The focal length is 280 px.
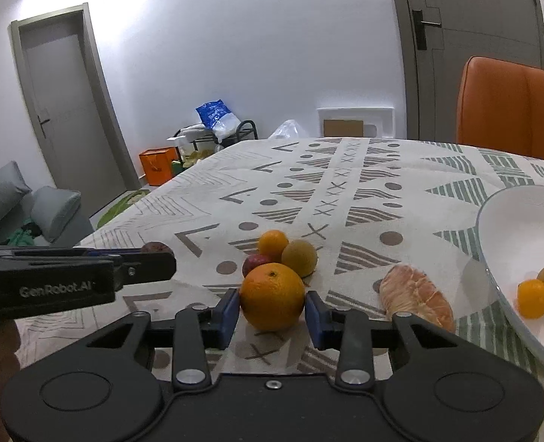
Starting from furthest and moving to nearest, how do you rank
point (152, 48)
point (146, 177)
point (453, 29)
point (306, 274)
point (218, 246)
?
point (146, 177) → point (152, 48) → point (453, 29) → point (218, 246) → point (306, 274)

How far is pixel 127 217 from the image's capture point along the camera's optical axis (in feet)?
1.130

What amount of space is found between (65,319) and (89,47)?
266.7 cm

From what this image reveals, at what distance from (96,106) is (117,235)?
2531mm

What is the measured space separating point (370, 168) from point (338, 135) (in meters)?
1.345

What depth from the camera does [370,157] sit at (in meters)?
0.349

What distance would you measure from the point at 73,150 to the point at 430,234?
2653 millimetres

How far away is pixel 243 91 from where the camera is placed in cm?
174.2

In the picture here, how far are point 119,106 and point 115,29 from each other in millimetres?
779

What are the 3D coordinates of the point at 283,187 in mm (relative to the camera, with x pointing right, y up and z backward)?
(13, 39, -321)

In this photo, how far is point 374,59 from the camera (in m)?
1.275

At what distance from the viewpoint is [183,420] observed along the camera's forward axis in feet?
0.136

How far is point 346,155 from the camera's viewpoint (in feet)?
1.228

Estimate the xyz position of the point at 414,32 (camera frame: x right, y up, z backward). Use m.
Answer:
(0.737, 0.988, -1.078)

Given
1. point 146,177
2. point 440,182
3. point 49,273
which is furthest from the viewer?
point 146,177

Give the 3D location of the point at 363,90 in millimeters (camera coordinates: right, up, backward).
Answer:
(515, 739, -1407)

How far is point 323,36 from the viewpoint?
4.338ft

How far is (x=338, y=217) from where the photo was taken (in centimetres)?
23.8

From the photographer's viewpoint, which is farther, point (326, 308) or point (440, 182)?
point (440, 182)

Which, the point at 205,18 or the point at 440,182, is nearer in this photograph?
the point at 440,182

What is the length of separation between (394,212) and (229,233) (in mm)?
150

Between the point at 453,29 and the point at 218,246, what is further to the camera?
the point at 453,29

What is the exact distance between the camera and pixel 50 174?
1800 millimetres
